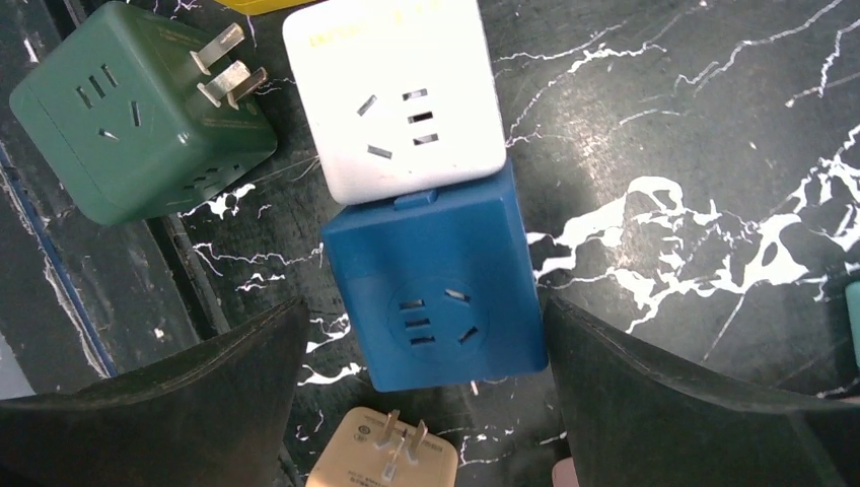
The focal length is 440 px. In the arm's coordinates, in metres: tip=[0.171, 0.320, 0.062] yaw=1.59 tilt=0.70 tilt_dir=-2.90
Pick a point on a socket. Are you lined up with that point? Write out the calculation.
Socket: pixel (389, 58)
Going straight down, the gripper lands at: (425, 304)
Gap right in the image ~ -0.007 m
Gap up in the image ~ 0.076 m
Image right, in the arm's axes = (cos(yaw), sin(yaw)) = (cos(1.59), sin(1.59)) = (-0.019, 1.000)
Image up, in the arm's axes = (-sin(yaw), cos(yaw)) = (-1.000, -0.019)
Move = gap right * image right + gap up * image up = -0.007 * (-0.019, 1.000) + 0.076 * (-1.000, -0.019) = (-0.076, -0.008) m
Target = tip + move = (0.171, 0.320) + (-0.076, -0.008) = (0.095, 0.312) m
Distance to move = sqrt((-0.076)**2 + (-0.008)**2) = 0.076 m
Lined up (within 0.02 m)? 0.076 >= 0.02, so no
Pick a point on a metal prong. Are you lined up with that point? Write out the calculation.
Metal prong: pixel (228, 40)
Going straight down, the gripper lands at: (425, 304)
Gap right in the image ~ -0.075 m
Gap up in the image ~ 0.091 m
Image right, in the arm's axes = (cos(yaw), sin(yaw)) = (cos(1.59), sin(1.59)) = (-0.019, 1.000)
Image up, in the arm's axes = (-sin(yaw), cos(yaw)) = (-1.000, -0.019)
Move = gap right * image right + gap up * image up = -0.075 * (-0.019, 1.000) + 0.091 * (-1.000, -0.019) = (-0.090, -0.077) m
Target = tip + move = (0.171, 0.320) + (-0.090, -0.077) = (0.081, 0.243) m
Distance to move = sqrt((-0.090)**2 + (-0.077)**2) = 0.118 m
Lined up (within 0.02 m)? 0.118 >= 0.02, so no
